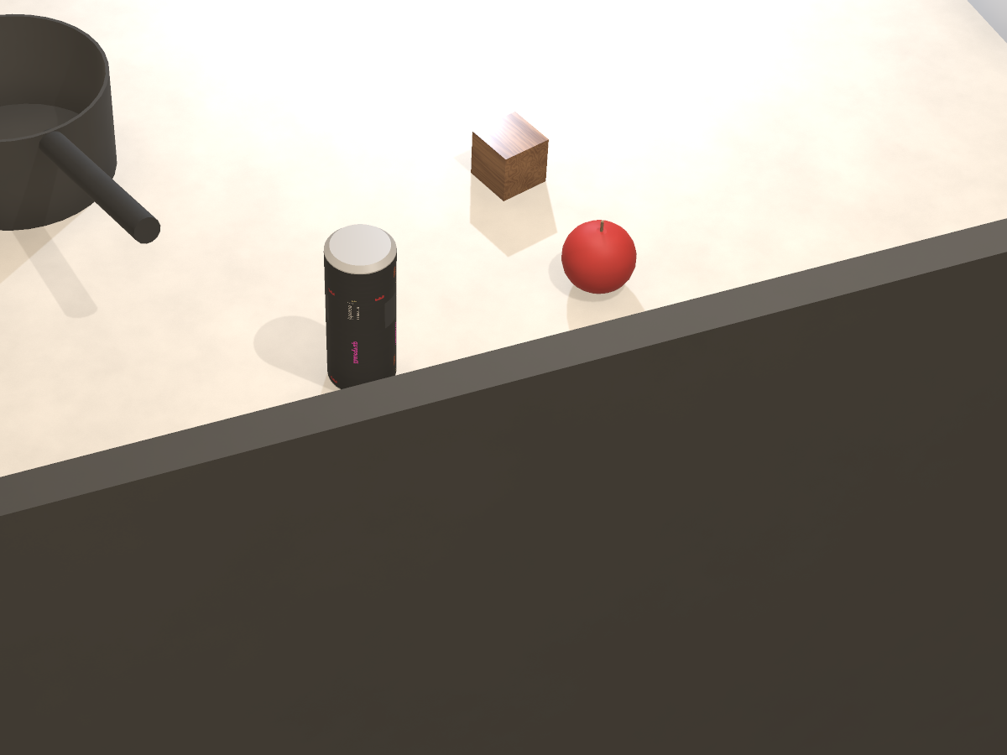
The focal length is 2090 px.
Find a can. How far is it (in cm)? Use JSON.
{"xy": [360, 304], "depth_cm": 152.2}
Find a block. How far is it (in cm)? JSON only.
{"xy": [509, 156], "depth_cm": 173.0}
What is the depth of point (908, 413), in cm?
100.4
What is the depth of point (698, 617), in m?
1.057
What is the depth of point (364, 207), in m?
1.747
